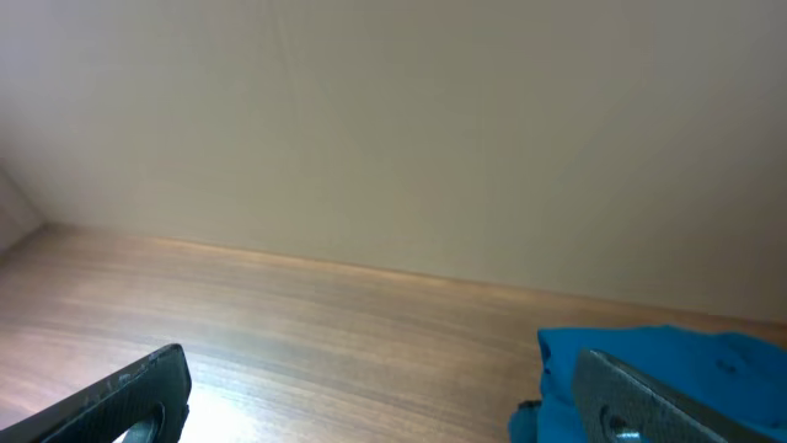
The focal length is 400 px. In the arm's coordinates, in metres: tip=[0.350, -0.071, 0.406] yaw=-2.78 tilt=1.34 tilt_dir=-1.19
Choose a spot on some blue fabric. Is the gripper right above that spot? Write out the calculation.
Blue fabric: pixel (726, 368)
Spot straight below the gripper: below the picture
Error right in the picture ≈ 0.269 m
Error up in the picture ≈ 0.140 m
Picture right, in the arm's axes = (cos(yaw), sin(yaw)) = (cos(-2.78), sin(-2.78)) = (-0.935, -0.354)
Picture up, in the arm's axes = (-sin(yaw), cos(yaw)) = (0.354, -0.935)
Move = error right × picture right + error up × picture up = 0.269 × (-0.935, -0.354) + 0.140 × (0.354, -0.935) = (-0.202, -0.226) m
Goal = tip + move = (0.350, -0.071) + (-0.202, -0.226) = (0.148, -0.297) m
Length of the move = √((-0.202)² + (-0.226)²) = 0.303 m
Lined up (within 0.02 m)? 0.303 ≥ 0.02, so no
